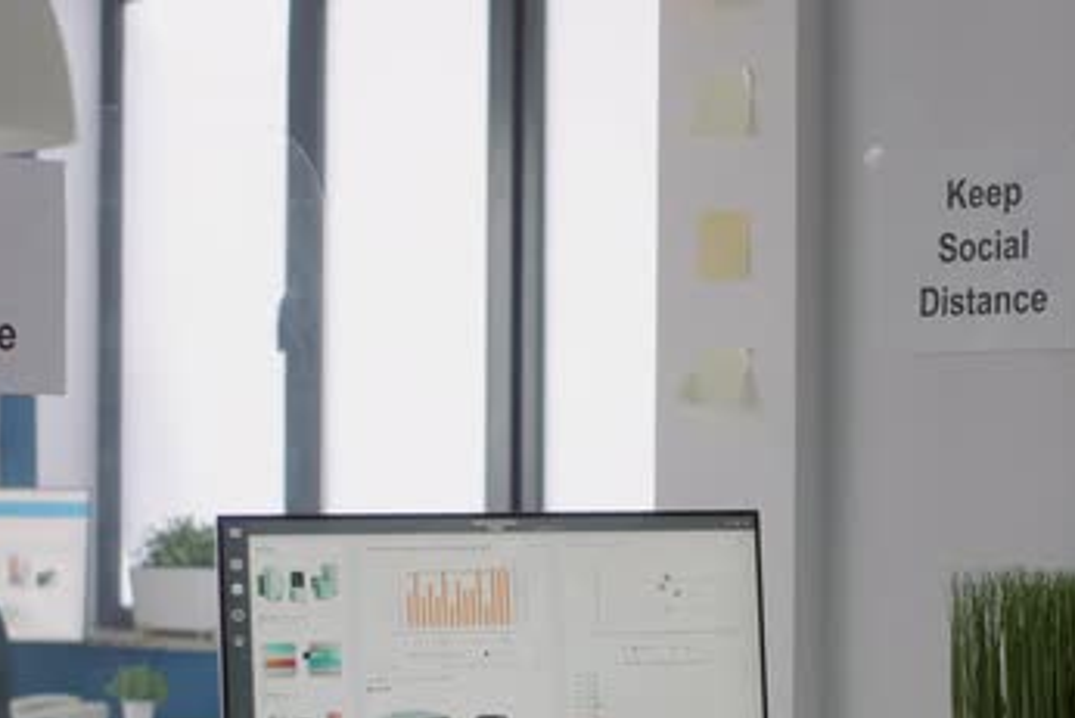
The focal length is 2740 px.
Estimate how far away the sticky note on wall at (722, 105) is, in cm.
354.1
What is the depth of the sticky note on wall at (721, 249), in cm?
354.5
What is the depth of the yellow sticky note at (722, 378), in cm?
354.5
